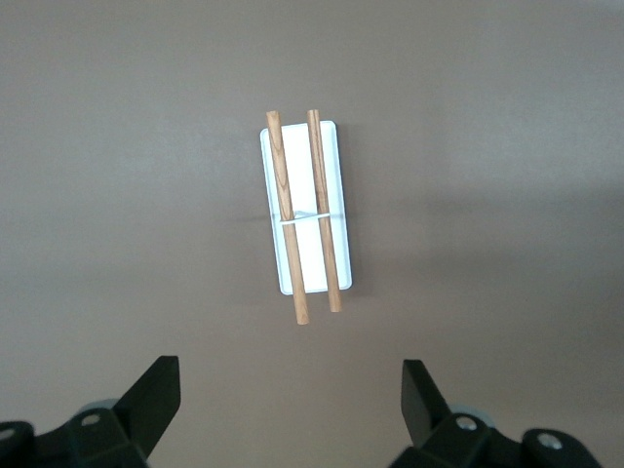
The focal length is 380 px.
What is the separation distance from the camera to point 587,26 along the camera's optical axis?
0.497 meters

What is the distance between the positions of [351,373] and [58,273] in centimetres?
47.8

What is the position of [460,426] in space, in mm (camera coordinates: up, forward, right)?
(-53, 105, 41)

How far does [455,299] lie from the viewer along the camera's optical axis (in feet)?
1.837

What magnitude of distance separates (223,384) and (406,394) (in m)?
0.513

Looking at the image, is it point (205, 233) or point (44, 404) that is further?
point (44, 404)

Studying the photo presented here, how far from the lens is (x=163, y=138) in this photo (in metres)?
0.540

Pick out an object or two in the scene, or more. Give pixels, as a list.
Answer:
- rack [305,254]

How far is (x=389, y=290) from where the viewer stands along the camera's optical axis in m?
0.562

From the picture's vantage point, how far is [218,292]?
0.572 meters

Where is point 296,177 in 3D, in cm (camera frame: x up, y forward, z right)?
(8.1, 51.2, -2.5)

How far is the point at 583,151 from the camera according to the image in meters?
0.521

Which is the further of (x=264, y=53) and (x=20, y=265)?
(x=20, y=265)

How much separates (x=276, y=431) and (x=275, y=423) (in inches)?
0.54

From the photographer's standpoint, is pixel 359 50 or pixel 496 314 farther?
pixel 496 314

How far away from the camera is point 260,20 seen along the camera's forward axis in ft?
1.677

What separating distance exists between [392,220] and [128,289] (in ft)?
1.352

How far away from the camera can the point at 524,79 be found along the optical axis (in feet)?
1.673
